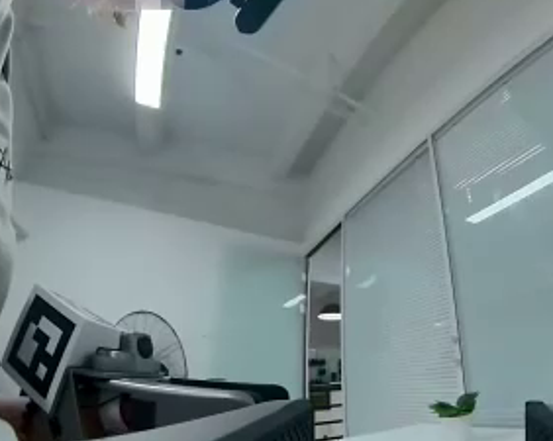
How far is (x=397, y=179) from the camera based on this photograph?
5.884 ft

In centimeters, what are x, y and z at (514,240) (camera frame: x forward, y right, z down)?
(85.0, 85.6, 5.4)

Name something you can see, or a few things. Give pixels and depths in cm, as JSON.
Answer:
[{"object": "small plant", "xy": [457, 404], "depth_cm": 67.7}]

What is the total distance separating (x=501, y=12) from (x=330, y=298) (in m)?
2.734

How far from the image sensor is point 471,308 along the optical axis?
0.971 m

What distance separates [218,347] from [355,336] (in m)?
1.349

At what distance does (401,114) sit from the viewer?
6.353 ft

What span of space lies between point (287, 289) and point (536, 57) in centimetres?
271.3

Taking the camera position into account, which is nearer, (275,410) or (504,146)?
(275,410)

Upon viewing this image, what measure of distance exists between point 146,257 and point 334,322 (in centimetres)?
185.0

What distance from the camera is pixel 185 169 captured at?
11.117 feet

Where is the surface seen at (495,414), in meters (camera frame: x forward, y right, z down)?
(0.723, 0.719, 0.713)

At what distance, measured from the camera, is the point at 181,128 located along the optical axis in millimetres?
3308

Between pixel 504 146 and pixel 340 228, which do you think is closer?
pixel 504 146

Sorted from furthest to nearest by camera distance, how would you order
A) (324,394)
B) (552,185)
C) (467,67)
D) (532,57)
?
1. (324,394)
2. (467,67)
3. (532,57)
4. (552,185)

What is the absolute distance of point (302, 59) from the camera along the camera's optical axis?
2.426 m

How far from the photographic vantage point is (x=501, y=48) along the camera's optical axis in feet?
3.708

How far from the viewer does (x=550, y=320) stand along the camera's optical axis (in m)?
0.630
